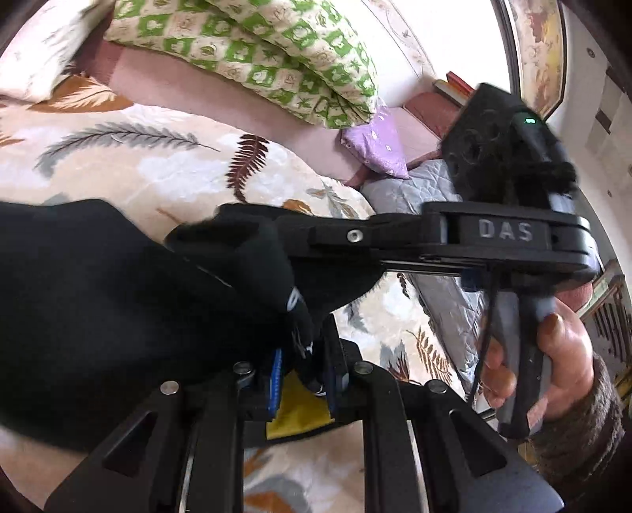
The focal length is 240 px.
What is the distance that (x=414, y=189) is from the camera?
609 millimetres

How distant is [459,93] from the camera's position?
0.655m

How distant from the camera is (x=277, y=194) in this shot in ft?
1.195

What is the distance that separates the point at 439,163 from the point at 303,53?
57.0cm

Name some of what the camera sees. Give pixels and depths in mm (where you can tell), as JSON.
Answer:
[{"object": "leaf-patterned blanket", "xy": [158, 165], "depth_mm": 220}, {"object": "black pants", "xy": [98, 307], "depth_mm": 102}, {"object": "green-and-cream quilt", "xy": [257, 51]}, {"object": "purple cushion", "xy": [379, 146], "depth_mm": 571}]

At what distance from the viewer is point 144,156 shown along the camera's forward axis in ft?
0.689

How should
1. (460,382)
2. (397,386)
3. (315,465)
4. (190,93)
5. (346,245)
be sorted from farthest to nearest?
(460,382) → (190,93) → (315,465) → (346,245) → (397,386)

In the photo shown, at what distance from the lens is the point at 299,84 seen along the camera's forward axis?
32.5 cm

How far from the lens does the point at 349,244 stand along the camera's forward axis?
0.303 feet

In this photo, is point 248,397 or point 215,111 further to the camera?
point 215,111

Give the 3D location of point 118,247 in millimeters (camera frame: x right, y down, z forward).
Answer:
(-128, -7, 132)

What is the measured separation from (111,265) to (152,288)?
0.113ft

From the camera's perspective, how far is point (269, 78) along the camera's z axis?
0.968ft

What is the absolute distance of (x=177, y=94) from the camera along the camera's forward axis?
289 mm

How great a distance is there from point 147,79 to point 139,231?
0.300m

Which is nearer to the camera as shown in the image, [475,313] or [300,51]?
[300,51]

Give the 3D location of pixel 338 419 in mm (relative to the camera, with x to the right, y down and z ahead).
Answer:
(11, 52, 66)

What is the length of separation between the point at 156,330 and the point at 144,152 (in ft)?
0.688
